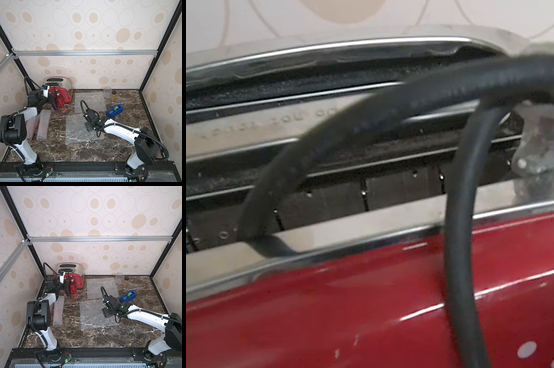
(1) I want to know how far the surface at x=321, y=232 is from the surface at x=384, y=1.
(A) 0.395m
(B) 0.203m
Solution: (B) 0.203m
(2) I want to know how far the surface at x=462, y=196 is from the surface at x=446, y=364.
(A) 0.024m
(B) 0.044m
Solution: (B) 0.044m
(3) I want to know how far the surface at x=230, y=184 is from the surface at x=231, y=81.
(A) 0.115m
(B) 0.215m
(C) 0.062m
Solution: (C) 0.062m
(4) How much distance separates the camera from the surface at x=231, y=81?
(A) 0.463m
(B) 0.101m
(C) 0.216m
(D) 0.992m
Solution: (C) 0.216m
(5) Give me the range from the camera to the surface at x=464, y=315.
(A) 0.104m
(B) 0.163m
Solution: (A) 0.104m
